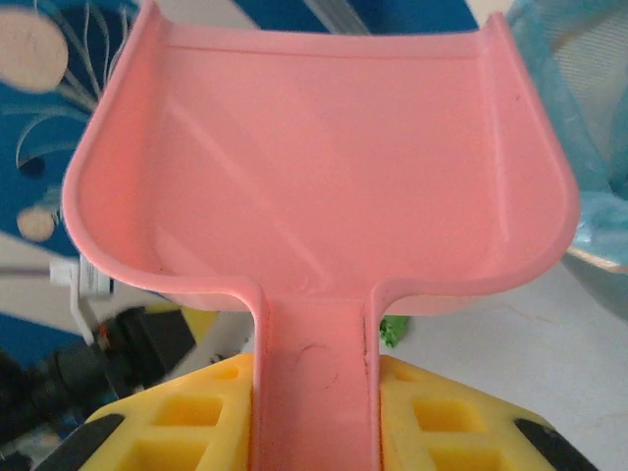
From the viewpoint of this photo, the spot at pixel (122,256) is 10.9 cm away.
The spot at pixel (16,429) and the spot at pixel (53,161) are 45.0 cm apart.
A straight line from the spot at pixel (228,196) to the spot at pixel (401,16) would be 66.1 cm long.
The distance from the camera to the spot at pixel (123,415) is 6.8 cm.
